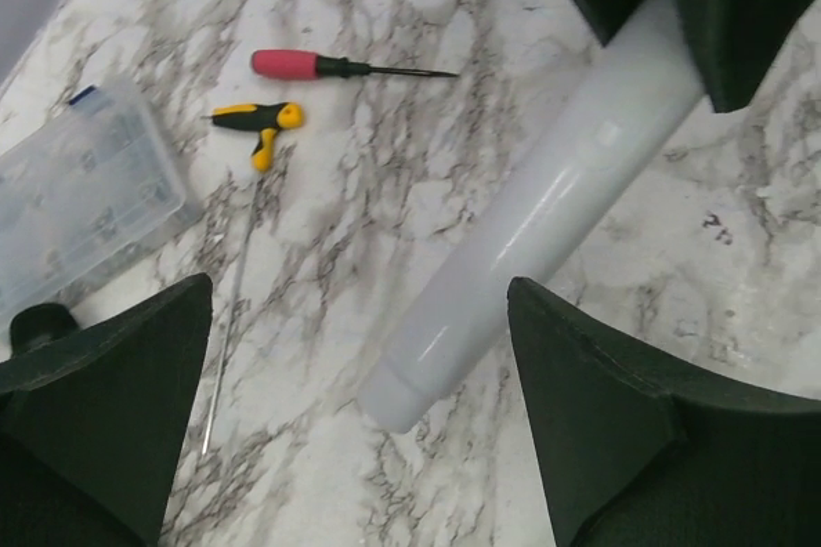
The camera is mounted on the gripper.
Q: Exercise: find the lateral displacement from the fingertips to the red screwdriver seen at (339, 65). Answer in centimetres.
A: 2.6 cm to the left
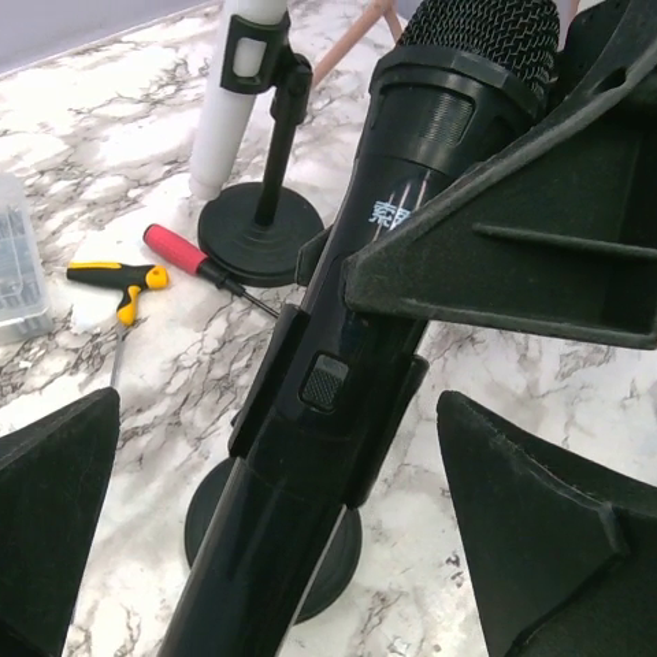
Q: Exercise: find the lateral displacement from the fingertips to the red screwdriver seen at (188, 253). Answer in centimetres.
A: 8.5 cm to the left
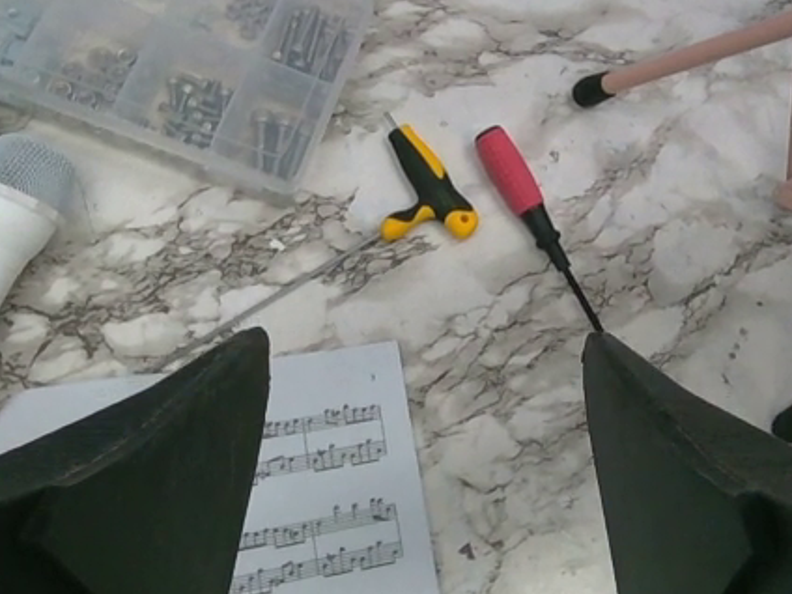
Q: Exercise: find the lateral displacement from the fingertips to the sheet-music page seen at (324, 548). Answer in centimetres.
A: 6.2 cm to the left
